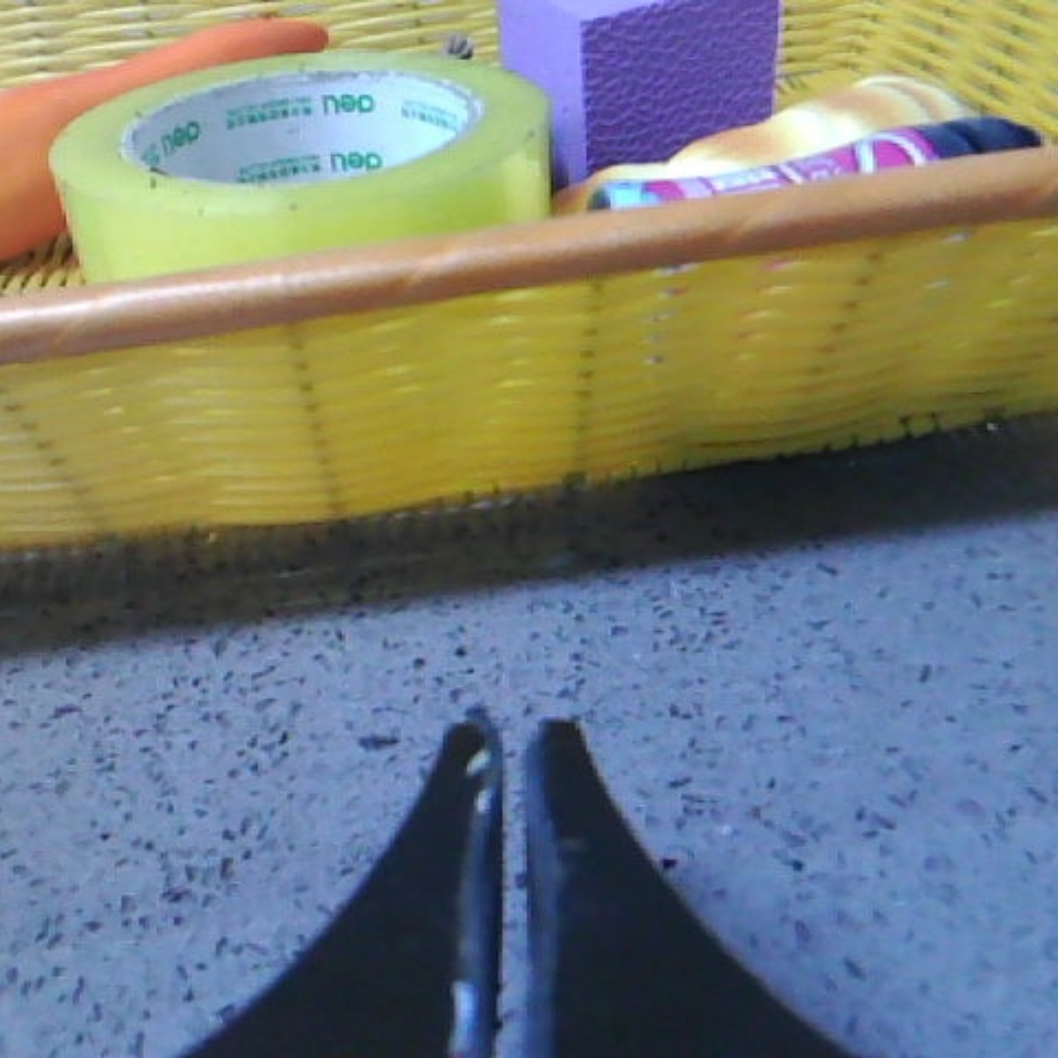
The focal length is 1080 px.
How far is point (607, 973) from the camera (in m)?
0.070
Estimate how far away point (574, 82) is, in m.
0.292
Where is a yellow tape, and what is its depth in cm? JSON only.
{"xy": [338, 148], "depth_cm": 29.2}
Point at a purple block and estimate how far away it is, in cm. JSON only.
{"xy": [640, 78], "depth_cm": 29.3}
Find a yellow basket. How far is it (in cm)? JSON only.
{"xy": [23, 408], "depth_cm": 16.3}
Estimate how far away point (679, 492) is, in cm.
22.2
